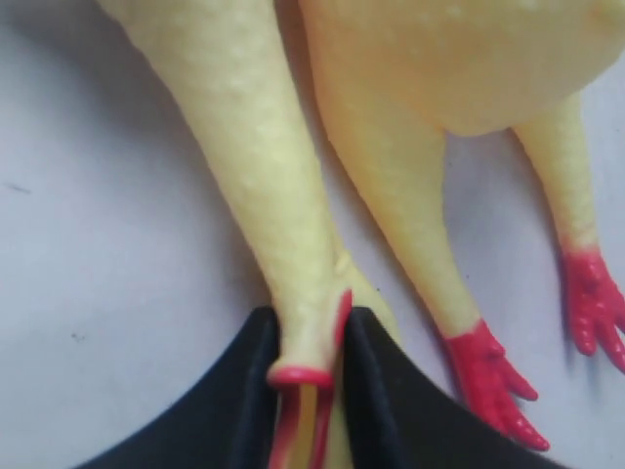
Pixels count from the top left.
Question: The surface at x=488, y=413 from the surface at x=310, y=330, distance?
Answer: 8.6 centimeters.

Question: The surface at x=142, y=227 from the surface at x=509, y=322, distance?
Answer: 12.7 centimeters.

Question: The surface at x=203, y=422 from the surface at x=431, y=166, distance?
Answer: 9.4 centimeters.

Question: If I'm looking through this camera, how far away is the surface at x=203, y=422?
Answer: 7.0 centimeters.

